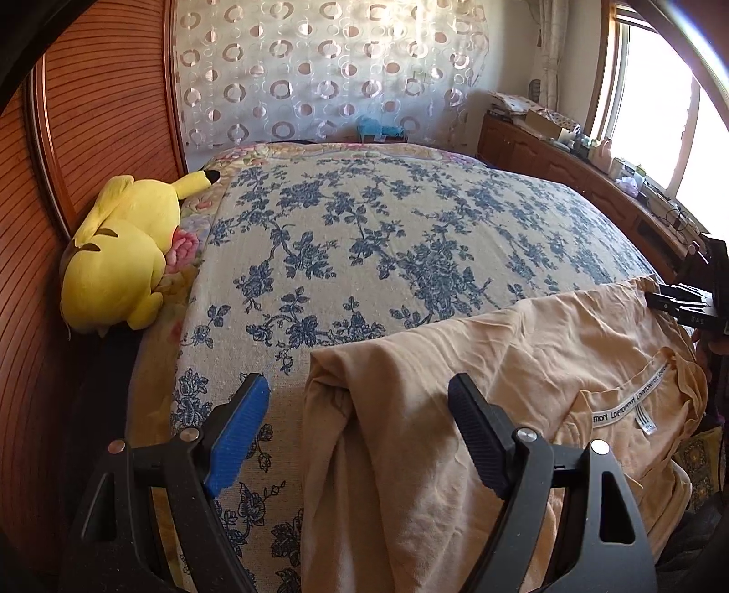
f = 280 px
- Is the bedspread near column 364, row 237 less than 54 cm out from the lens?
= yes
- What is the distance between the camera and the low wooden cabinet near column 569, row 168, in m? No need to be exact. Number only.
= 1.16
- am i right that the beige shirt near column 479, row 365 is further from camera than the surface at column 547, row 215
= no
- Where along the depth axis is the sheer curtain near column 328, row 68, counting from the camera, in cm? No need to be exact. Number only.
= 139
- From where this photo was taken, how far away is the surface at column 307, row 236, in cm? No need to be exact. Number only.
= 23
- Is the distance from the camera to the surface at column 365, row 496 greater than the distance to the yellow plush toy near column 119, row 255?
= no
